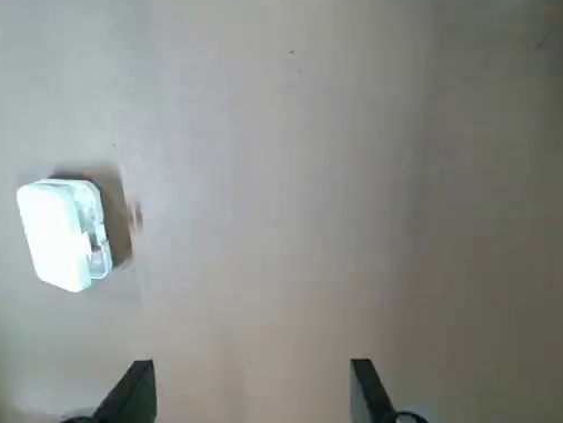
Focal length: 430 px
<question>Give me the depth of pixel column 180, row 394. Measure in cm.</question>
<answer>approx. 53.4 centimetres</answer>
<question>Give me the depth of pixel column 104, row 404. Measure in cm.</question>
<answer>approx. 11.5 centimetres</answer>
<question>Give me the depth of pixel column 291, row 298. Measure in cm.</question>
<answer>approx. 45.2 centimetres</answer>
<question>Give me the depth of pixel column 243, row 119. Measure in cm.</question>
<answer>approx. 39.4 centimetres</answer>
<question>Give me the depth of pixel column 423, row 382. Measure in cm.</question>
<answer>approx. 45.8 centimetres</answer>
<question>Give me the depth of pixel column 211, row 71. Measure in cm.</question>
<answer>approx. 38.4 centimetres</answer>
